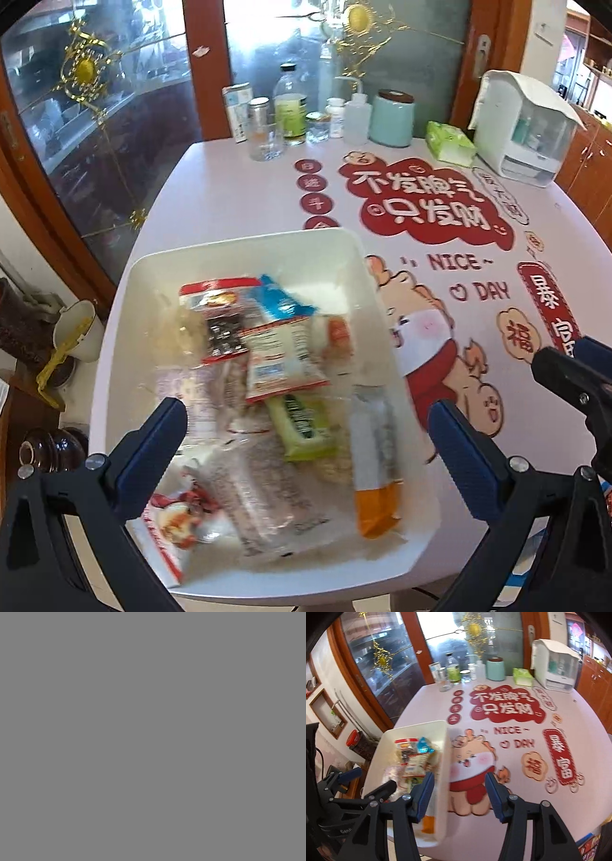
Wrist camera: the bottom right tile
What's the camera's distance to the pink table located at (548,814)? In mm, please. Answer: about 50mm
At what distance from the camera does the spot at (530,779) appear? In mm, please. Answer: about 256mm
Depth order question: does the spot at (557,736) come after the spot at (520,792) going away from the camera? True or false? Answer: true
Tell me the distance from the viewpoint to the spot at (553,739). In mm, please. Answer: about 305mm
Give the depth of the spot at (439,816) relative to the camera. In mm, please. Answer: about 186mm
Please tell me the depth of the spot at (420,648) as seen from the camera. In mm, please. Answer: about 514mm
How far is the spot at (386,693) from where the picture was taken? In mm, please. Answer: about 835mm
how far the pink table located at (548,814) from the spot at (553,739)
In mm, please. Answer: about 370mm
